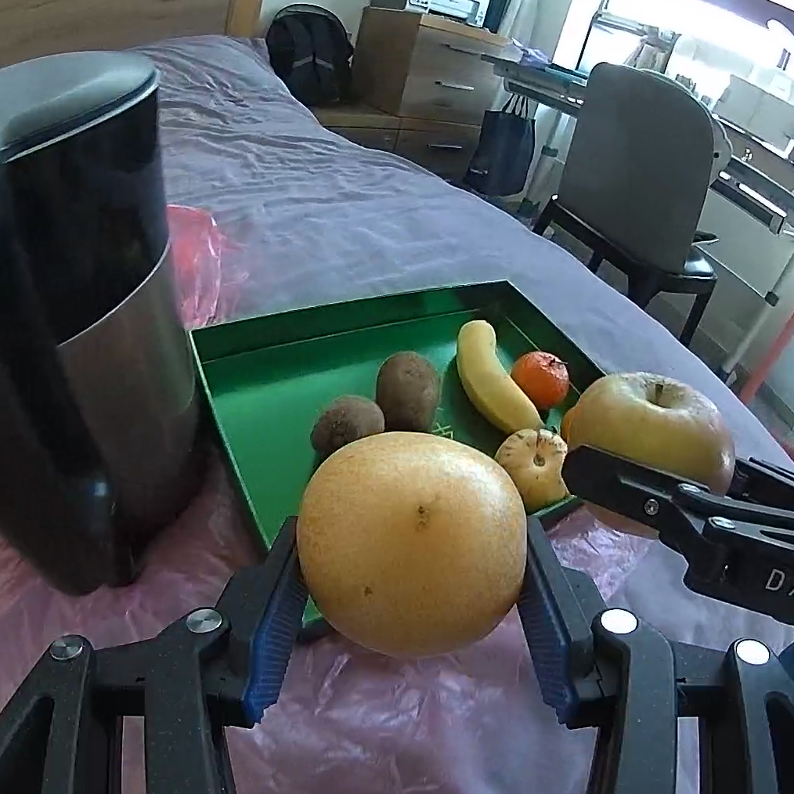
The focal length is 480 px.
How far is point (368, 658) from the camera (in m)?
0.212
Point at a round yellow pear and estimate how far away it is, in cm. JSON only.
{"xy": [411, 528], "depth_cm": 8.4}
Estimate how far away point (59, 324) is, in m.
0.132
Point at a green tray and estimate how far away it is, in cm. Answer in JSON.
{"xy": [272, 373], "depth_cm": 34.1}
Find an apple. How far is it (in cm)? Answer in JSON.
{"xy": [646, 418], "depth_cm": 15.5}
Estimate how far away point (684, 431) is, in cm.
15.0
